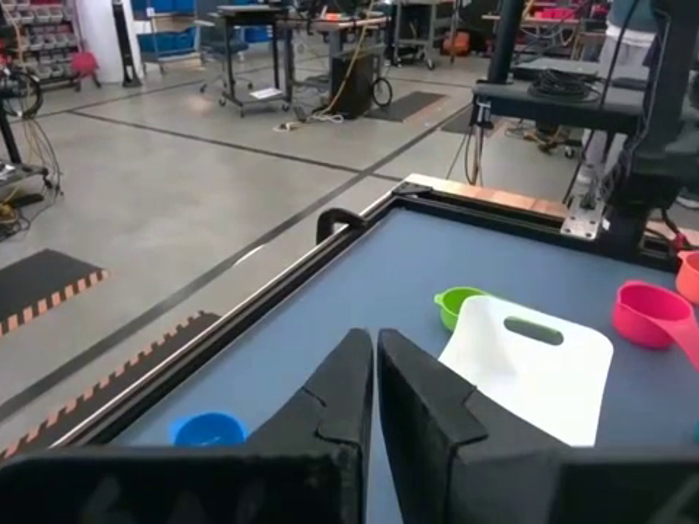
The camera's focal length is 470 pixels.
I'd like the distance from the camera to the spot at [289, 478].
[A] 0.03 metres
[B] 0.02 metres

A

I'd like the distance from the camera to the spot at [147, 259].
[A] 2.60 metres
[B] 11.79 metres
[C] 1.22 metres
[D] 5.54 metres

A

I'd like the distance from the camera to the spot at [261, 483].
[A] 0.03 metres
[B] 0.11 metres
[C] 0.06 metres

A

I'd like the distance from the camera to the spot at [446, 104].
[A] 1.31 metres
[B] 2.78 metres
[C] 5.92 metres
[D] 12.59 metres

C

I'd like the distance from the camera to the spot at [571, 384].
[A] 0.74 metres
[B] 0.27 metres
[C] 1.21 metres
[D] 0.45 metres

D

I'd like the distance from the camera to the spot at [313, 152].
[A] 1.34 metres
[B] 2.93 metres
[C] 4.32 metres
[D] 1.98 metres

C

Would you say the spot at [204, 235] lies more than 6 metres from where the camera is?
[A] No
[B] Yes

A

